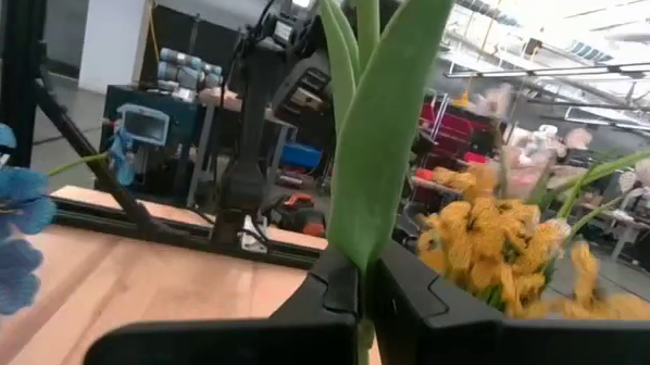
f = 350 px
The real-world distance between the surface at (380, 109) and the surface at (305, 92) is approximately 22.1 centimetres.
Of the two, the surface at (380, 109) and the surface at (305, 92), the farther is the surface at (305, 92).
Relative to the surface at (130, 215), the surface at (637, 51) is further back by 359.9 centimetres.
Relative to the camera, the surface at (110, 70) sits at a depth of 498.0 centimetres.
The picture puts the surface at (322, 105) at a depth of 30.3 centimetres.
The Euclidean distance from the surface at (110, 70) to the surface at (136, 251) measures 542.3 centimetres.
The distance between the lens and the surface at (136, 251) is 60.7 centimetres.
